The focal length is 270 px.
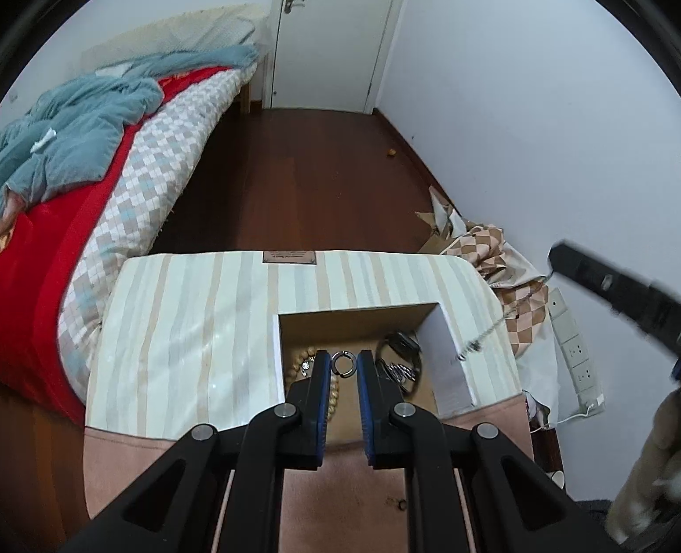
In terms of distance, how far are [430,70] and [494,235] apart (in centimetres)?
117.8

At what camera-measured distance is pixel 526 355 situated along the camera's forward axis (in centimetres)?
65.3

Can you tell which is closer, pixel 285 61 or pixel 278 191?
pixel 278 191

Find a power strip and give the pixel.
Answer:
[577, 345]

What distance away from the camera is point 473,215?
3.549 ft

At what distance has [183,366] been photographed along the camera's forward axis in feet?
0.822

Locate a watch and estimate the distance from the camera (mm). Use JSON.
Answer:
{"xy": [401, 343], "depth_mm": 288}

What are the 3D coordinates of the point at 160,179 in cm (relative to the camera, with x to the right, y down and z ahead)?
(-36.3, -20.0, 43.0)

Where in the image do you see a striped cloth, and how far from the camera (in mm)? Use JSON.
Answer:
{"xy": [185, 323], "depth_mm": 281}

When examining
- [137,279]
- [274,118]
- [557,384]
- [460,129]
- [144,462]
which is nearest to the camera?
[144,462]

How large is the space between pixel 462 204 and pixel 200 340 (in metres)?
1.216

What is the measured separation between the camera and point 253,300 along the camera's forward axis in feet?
1.039

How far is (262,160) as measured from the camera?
4.305ft

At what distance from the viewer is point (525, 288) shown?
26.73 inches

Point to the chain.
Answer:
(473, 346)

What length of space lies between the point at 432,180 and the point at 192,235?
47.95 inches

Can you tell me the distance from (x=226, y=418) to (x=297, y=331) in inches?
4.75

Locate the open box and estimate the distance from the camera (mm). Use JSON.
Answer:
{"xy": [361, 316], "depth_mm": 267}

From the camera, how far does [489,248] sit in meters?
0.688

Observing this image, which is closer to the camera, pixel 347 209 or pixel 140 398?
pixel 140 398

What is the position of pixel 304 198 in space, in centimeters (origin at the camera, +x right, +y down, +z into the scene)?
(-16.1, -35.2, 116.4)

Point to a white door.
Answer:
(330, 46)

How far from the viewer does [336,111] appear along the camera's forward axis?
1963 millimetres
